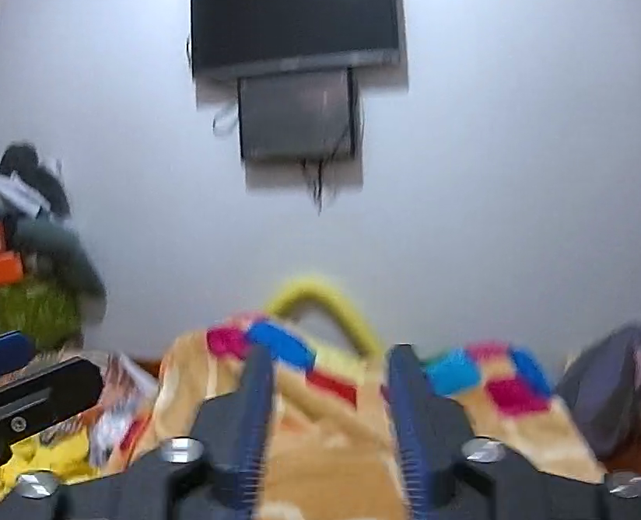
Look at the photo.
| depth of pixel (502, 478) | 7 centimeters |
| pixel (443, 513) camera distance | 7 centimeters |
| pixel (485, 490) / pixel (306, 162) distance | 160 centimeters |
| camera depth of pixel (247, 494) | 7 centimeters |
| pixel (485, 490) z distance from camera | 7 centimeters |
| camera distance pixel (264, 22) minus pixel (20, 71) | -30 centimeters |
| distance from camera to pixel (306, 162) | 162 centimeters |
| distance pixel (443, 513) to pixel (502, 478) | 1 centimeter |
